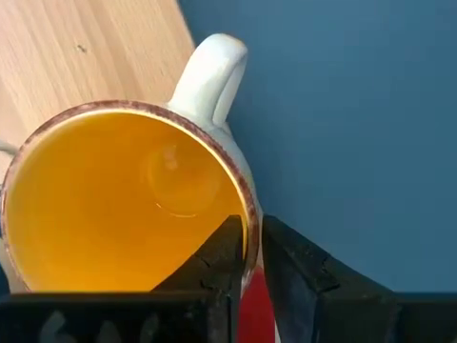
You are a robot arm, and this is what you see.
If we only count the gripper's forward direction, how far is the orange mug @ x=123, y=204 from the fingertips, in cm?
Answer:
3.3 cm or so.
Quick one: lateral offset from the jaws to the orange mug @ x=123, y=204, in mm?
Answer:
57 mm left.
